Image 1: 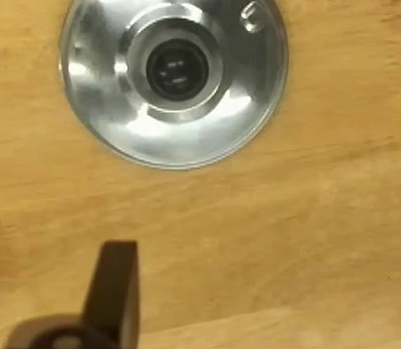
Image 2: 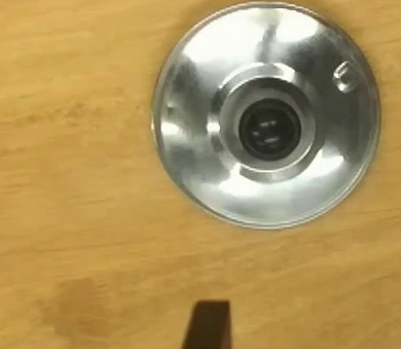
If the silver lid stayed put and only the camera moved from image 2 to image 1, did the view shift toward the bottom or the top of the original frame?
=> the bottom
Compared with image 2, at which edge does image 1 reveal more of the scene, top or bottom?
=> bottom
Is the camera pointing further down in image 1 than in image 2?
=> yes
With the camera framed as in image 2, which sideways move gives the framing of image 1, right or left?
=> right
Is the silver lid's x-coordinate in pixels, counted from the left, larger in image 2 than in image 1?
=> yes
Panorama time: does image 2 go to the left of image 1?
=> yes
